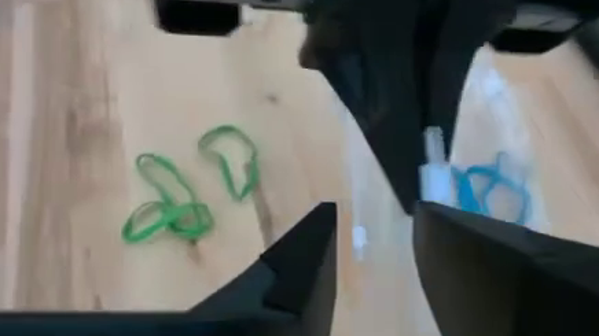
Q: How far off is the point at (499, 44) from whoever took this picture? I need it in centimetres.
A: 20.3 cm.
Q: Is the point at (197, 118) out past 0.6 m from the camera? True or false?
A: False.
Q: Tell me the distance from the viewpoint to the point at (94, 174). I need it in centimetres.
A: 36.3 cm.
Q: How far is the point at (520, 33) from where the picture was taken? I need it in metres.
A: 0.202 m.
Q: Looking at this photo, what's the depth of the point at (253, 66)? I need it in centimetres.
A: 41.5 cm.
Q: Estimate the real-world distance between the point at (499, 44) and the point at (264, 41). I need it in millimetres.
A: 268 mm.
